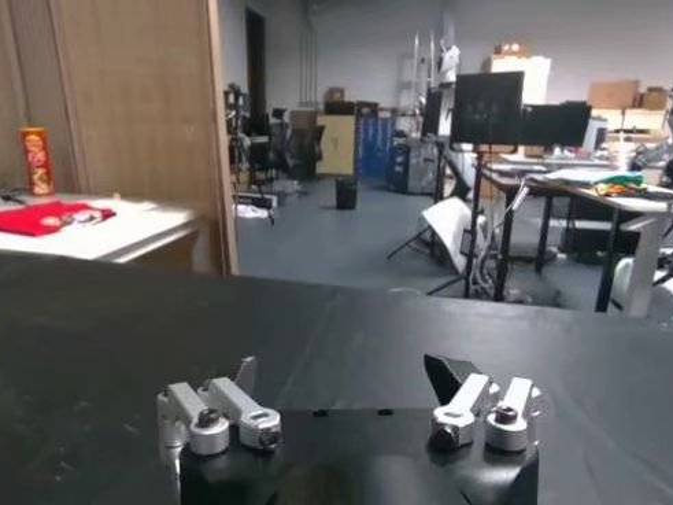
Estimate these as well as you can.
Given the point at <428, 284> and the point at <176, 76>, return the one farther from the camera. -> Probably the point at <428, 284>.
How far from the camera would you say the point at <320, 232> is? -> 4.19 m, roughly.
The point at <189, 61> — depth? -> The camera is 1.44 m from the point at <189, 61>.
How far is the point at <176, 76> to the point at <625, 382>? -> Estimated: 1.47 m.
